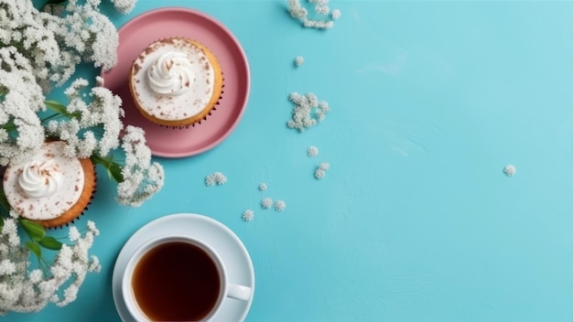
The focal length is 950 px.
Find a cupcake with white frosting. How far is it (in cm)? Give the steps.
Location: (176, 82)
Opposite edges: (129, 83), (221, 81)
Apparent size = √((221 - 129)² + (83 - 81)²) = 92 px
Physical size ≈ 8.1 cm
Depth = focal length × physical size / apparent size = 950 × 8.1 / 92 = 83.6 cm
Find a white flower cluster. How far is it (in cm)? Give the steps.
Location: (138, 170)
Opposite edges: (136, 127), (139, 205)
Apparent size = √((139 - 136)² + (205 - 127)²) = 78 px
Physical size ≈ 6.7 cm
Depth = focal length × physical size / apparent size = 950 × 6.7 / 78 = 81.6 cm
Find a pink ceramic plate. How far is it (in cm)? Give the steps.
Location: (228, 65)
Opposite edges: (156, 10), (210, 147)
Apparent size = √((210 - 156)² + (147 - 10)²) = 147 px
Physical size ≈ 13.6 cm
Depth = focal length × physical size / apparent size = 950 × 13.6 / 147 = 87.9 cm
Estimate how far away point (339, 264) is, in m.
0.897
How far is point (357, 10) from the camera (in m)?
0.910
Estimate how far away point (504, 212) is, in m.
0.918
